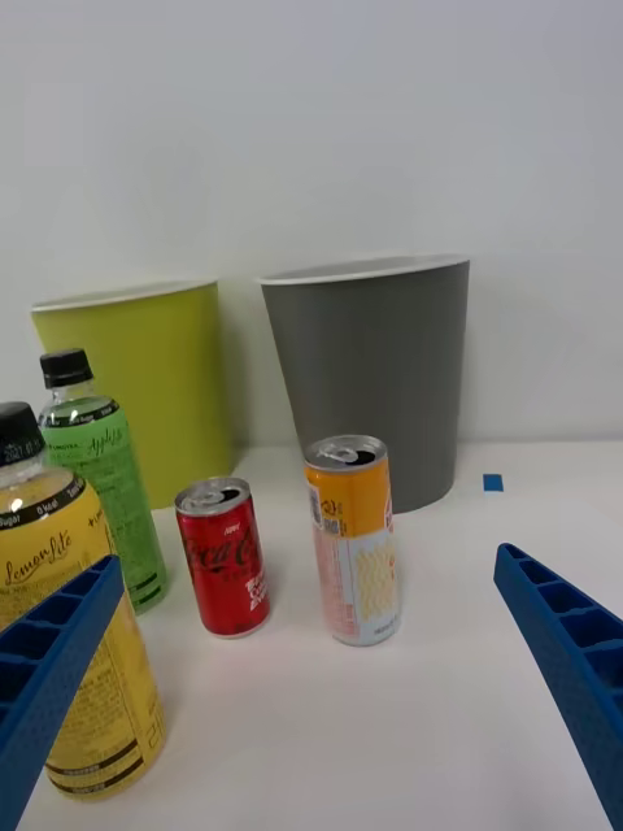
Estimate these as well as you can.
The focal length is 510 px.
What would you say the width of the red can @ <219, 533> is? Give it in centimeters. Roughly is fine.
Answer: 5 centimeters, roughly.
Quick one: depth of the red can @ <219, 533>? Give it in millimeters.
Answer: Roughly 326 millimeters from the viewpoint.
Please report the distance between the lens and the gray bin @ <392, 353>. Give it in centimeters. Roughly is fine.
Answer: 43 centimeters or so.
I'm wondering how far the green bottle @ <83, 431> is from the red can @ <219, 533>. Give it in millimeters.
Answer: Roughly 118 millimeters in a straight line.
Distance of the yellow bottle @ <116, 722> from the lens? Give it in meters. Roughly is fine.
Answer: Roughly 0.25 meters from the viewpoint.
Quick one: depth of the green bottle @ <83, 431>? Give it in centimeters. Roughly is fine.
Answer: It's roughly 35 centimeters from the lens.
